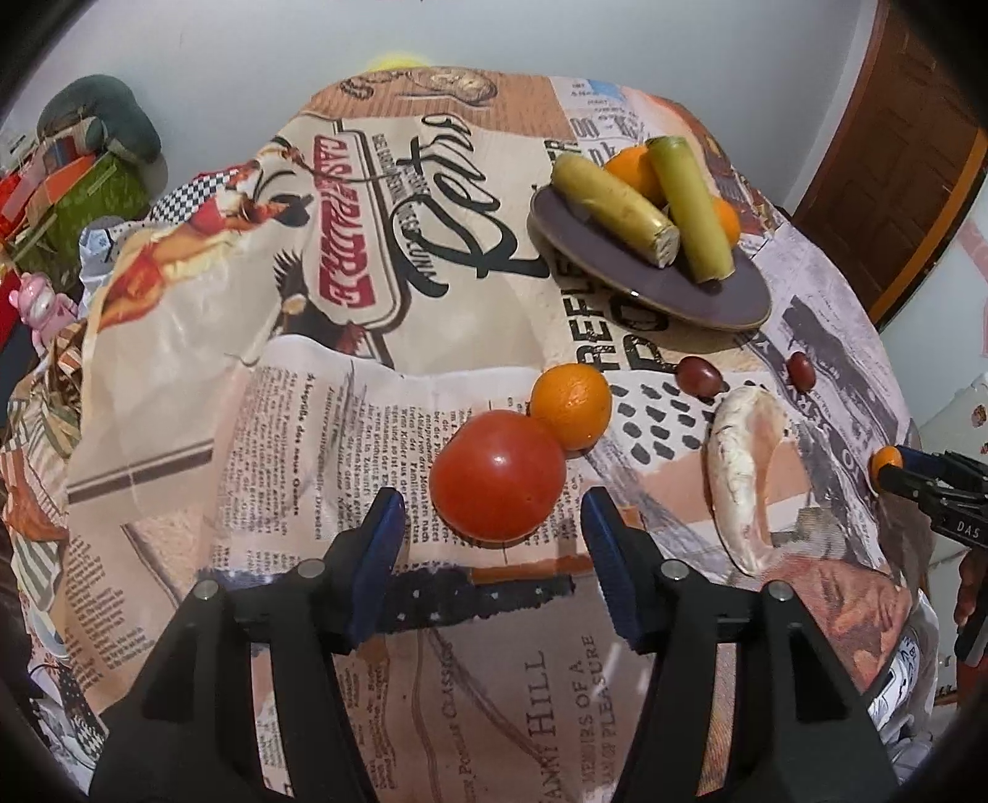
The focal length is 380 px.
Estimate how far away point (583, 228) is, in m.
0.25
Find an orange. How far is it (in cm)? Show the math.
Location: (571, 397)
Edge pixels: (543, 373), (603, 432)
Size in pixels = √((603 - 543)² + (432 - 373)²) = 84 px
Physical size ≈ 3.5 cm
Distance = focal length · physical size / size in pixels = 380 · 3.5 / 84 = 15.8 cm
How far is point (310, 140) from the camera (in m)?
0.28
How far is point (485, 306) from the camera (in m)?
0.21
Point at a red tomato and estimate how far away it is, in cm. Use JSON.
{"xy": [495, 480], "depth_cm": 12.2}
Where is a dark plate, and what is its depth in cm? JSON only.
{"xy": [739, 302], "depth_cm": 23.0}
